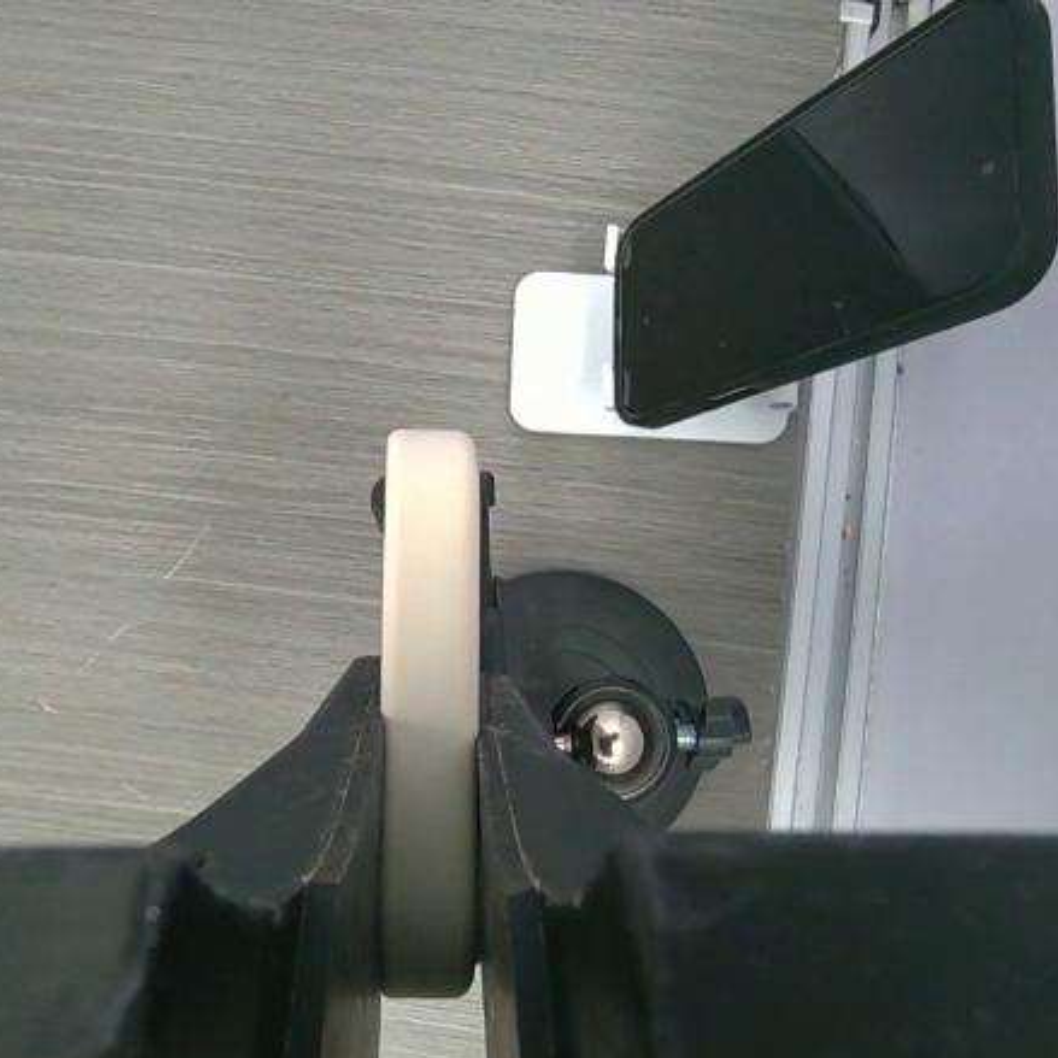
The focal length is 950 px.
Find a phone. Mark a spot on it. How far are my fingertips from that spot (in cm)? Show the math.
Where the fingertips would meet: at (431, 691), depth ≈ 14.9 cm
Phone: at (888, 215), depth ≈ 22.7 cm
Forward = object depth - fingertip depth = 22.7 - 14.9 = 7.8 cm
Right of the fingertips ≈ 10.9 cm
Down from the fingertips ≈ -10.6 cm
Total distance = sqrt(forward^2 + right^2 + down^2) = sqrt(7.8^2 + 10.9^2 + (-10.6)^2) = 17.1 cm
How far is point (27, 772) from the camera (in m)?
0.365
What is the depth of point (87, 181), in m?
0.394
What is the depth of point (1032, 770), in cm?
26.4
